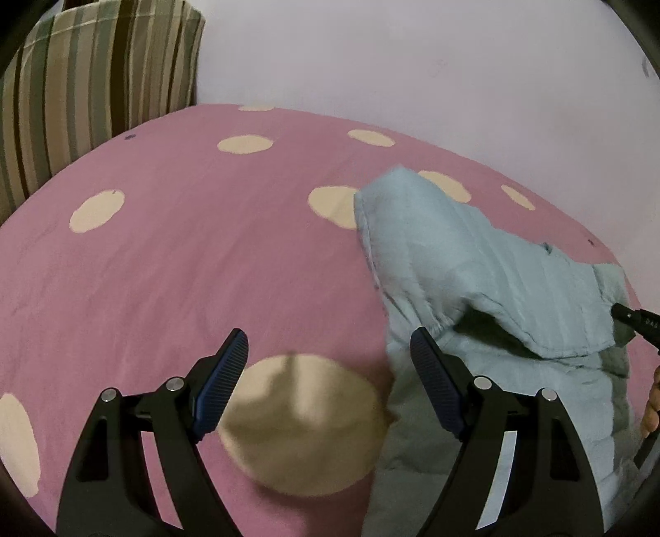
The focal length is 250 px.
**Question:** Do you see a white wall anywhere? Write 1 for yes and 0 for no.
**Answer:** 1

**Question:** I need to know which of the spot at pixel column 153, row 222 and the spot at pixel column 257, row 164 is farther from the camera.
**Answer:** The spot at pixel column 257, row 164.

